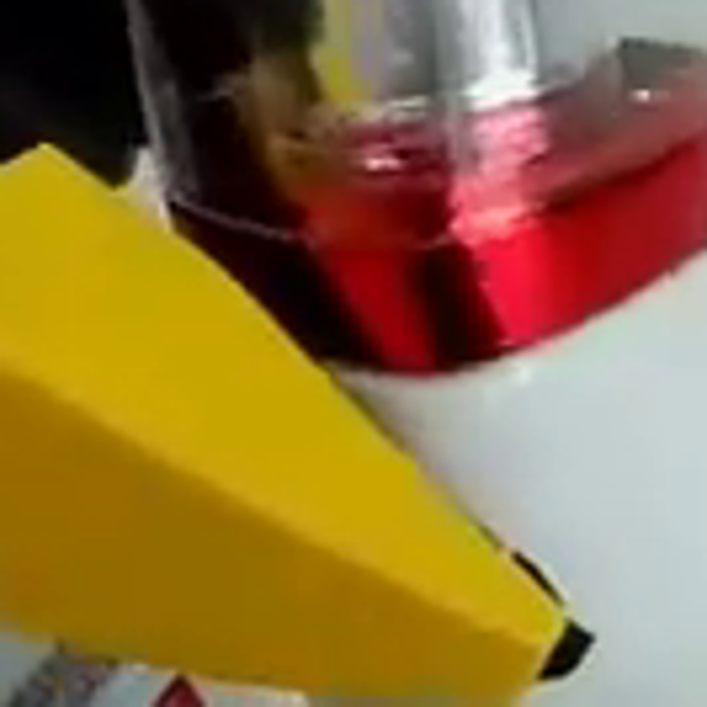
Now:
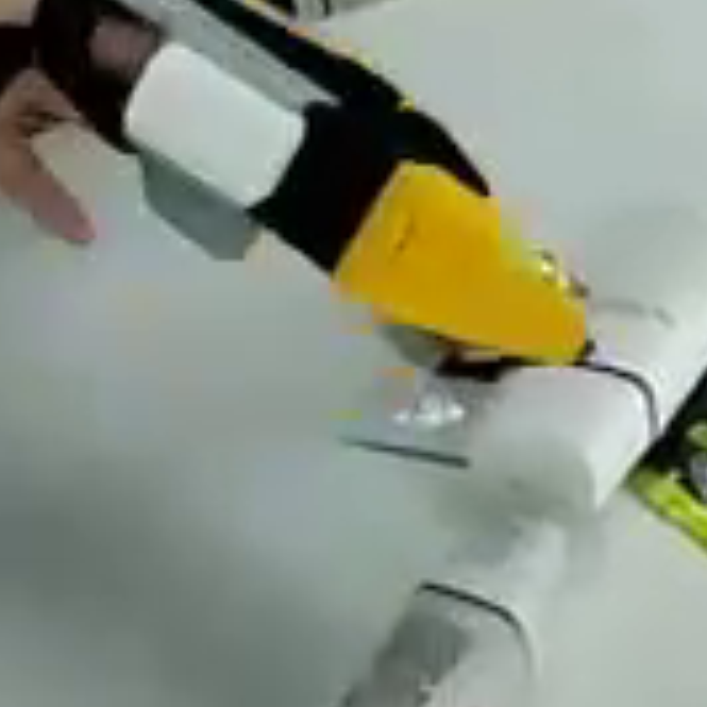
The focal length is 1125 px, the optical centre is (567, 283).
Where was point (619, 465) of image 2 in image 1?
hidden
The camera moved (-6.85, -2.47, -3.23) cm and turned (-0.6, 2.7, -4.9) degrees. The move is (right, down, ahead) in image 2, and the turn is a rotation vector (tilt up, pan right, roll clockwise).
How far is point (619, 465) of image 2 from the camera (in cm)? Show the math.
Match in image 1: hidden, so can't triangulate
Depth ≈ 29.0 cm
